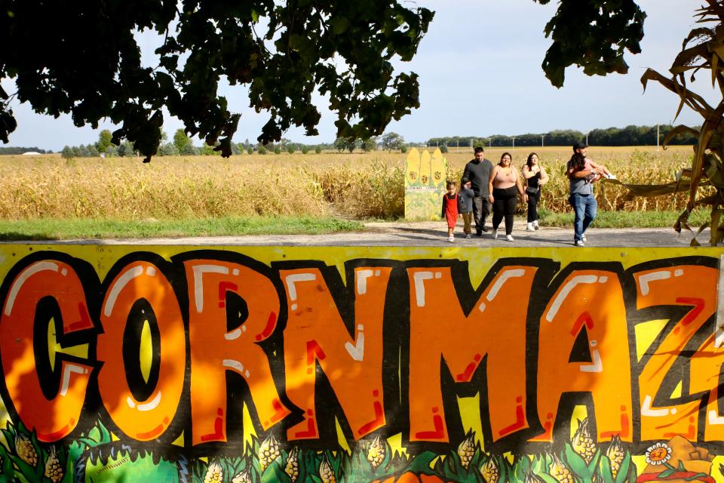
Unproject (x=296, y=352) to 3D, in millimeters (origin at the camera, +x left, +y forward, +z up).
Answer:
(373, 3855, -635)

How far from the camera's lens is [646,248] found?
3838 mm

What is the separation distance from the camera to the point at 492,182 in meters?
12.8

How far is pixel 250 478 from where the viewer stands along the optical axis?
381 cm

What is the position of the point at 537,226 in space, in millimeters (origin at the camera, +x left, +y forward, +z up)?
(-3930, 15133, 330)

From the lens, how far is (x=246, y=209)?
18.9m

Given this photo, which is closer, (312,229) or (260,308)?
(260,308)

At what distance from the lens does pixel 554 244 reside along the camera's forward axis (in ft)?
40.6

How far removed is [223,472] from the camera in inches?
151

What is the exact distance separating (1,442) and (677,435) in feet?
12.6

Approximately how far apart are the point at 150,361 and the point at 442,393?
5.52 feet

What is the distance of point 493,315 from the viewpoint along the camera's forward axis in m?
3.81

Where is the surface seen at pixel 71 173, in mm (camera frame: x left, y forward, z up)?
(8827, 20500, 2072)

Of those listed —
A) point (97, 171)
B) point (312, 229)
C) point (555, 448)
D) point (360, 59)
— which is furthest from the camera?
point (97, 171)

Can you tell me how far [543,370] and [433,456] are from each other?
0.78 metres

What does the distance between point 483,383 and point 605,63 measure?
9.03 ft

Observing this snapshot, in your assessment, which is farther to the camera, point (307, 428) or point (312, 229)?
point (312, 229)

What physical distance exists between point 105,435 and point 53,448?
309 mm

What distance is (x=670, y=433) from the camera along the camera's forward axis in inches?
147

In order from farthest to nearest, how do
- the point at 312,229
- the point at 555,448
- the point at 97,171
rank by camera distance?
the point at 97,171 → the point at 312,229 → the point at 555,448

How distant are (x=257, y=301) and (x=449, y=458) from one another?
4.59 ft

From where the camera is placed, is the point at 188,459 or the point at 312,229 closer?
the point at 188,459

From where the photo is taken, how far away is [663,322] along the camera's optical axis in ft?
12.3
